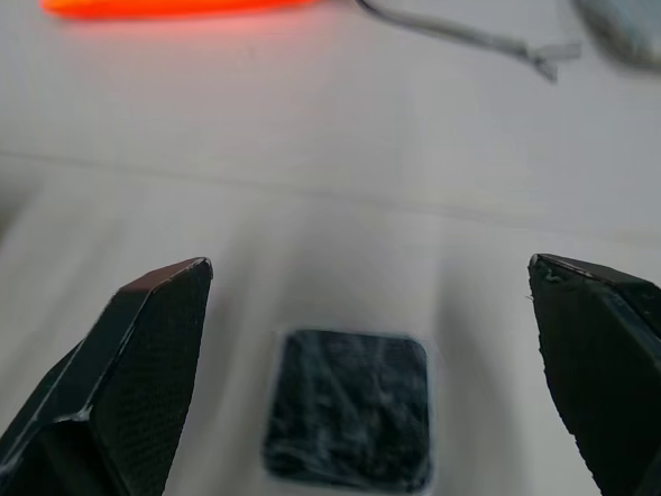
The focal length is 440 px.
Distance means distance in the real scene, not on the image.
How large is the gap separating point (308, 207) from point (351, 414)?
10.5cm

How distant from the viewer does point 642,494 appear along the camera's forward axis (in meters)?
0.06

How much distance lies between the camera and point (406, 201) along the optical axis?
0.20 m

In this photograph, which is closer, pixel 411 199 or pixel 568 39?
pixel 411 199

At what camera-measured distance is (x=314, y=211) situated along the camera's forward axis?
19.4 cm

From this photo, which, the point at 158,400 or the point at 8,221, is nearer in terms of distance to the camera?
the point at 158,400

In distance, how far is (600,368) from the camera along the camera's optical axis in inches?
2.78

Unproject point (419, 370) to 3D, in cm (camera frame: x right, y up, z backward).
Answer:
(2.4, -3.3, -12.0)

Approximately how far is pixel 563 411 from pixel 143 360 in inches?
2.90

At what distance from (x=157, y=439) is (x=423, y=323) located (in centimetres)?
10.2

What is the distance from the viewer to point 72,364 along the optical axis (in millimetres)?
60

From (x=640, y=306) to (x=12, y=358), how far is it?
0.17 meters

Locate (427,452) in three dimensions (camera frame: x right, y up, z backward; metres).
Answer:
(0.023, -0.049, -0.106)

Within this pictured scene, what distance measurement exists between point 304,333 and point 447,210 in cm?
10.0

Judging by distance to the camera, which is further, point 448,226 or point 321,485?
point 448,226

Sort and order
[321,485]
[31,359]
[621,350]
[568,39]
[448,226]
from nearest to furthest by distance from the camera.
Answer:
[621,350] < [321,485] < [31,359] < [448,226] < [568,39]

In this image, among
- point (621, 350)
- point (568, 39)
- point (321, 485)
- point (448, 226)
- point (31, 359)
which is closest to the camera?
point (621, 350)

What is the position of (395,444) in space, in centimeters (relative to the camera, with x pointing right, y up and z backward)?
(1.6, -4.7, -10.7)

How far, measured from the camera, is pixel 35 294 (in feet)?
0.52

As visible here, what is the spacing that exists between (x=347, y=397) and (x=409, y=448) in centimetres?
1.9

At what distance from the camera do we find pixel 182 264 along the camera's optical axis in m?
0.09

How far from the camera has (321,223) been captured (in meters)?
0.19

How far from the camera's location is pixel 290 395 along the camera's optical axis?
0.374 ft
